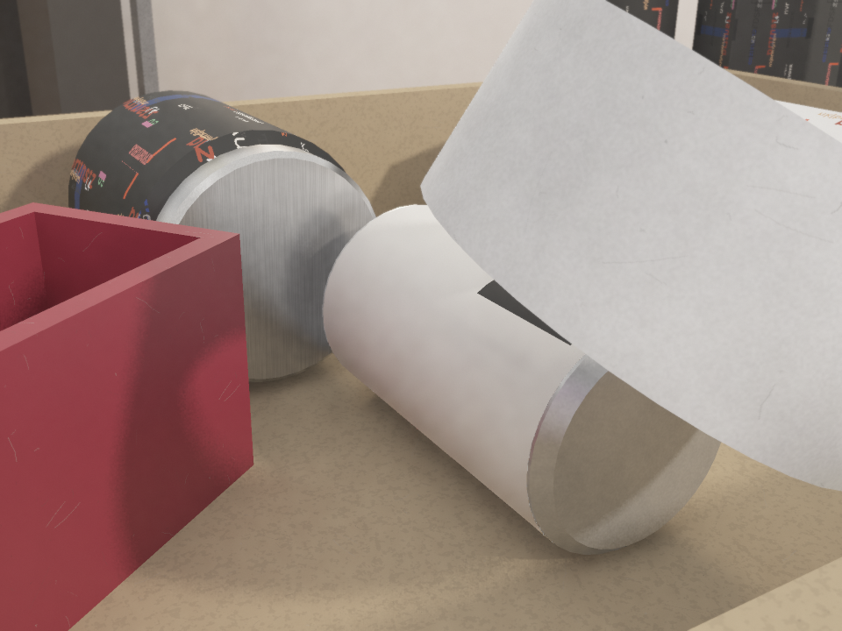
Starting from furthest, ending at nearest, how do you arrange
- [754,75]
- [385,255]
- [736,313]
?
[754,75]
[385,255]
[736,313]

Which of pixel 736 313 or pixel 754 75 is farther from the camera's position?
pixel 754 75

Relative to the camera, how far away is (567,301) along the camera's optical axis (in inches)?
6.06

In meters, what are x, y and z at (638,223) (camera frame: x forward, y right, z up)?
(0.148, 0.034, 0.014)

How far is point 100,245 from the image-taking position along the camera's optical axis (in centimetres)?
27.0

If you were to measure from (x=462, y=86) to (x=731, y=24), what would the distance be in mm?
205

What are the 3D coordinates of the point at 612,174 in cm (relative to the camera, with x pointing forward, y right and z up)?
(15.0, 3.1, 2.2)

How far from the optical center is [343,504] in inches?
10.54

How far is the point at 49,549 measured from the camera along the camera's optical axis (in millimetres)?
208

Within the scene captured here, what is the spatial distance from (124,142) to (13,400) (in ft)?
0.58

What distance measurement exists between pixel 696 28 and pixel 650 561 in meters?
0.49

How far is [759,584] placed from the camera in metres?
0.24

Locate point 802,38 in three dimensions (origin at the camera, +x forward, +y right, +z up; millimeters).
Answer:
(623, 253, 184)

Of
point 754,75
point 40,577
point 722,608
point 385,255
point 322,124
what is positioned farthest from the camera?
point 754,75

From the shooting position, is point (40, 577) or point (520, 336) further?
point (520, 336)

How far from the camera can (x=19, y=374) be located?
19.1 centimetres

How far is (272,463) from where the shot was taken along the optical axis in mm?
288

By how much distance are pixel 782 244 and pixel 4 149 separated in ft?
1.18

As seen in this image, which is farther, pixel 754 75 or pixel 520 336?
pixel 754 75

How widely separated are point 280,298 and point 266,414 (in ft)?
0.13

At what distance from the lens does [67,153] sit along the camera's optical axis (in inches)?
16.53

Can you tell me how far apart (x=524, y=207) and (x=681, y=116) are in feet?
0.10

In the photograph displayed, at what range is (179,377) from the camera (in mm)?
243
